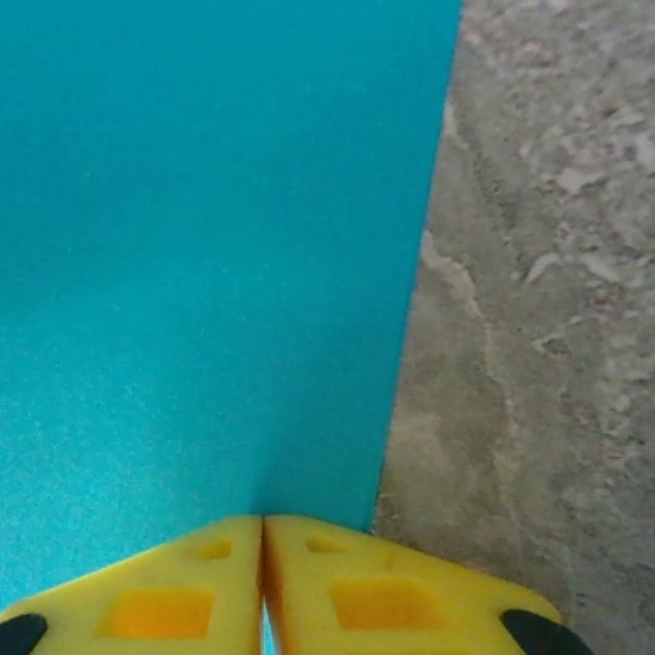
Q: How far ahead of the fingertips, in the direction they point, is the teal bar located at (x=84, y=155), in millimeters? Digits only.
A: 7
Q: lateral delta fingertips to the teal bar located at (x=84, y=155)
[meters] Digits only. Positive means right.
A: -0.023
